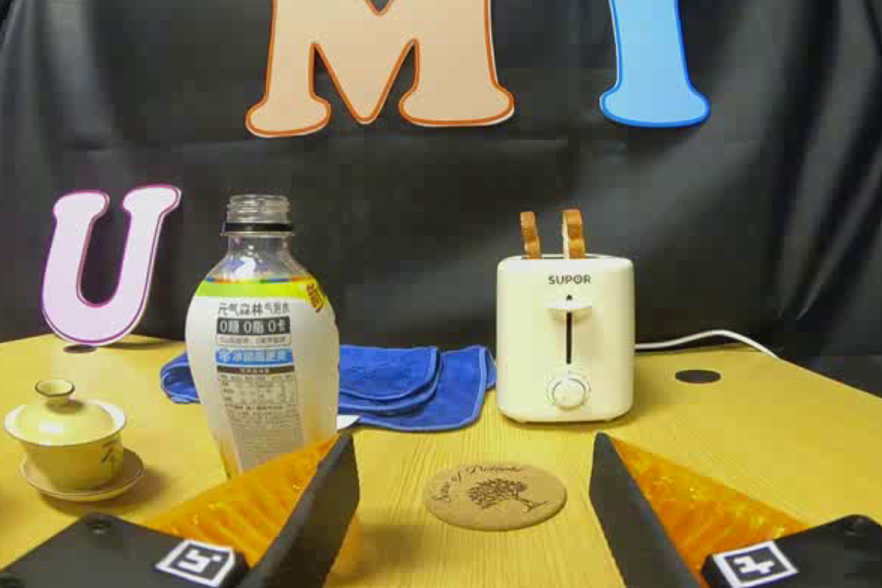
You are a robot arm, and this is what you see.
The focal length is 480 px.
more remote of the folded blue towel and the white toaster = the folded blue towel
the white toaster span across = 12.4 centimetres
the round cork coaster range from camera = 28.1 centimetres
3D dist the white toaster @ (565,336) to the folded blue towel @ (394,382) = 19.6 centimetres
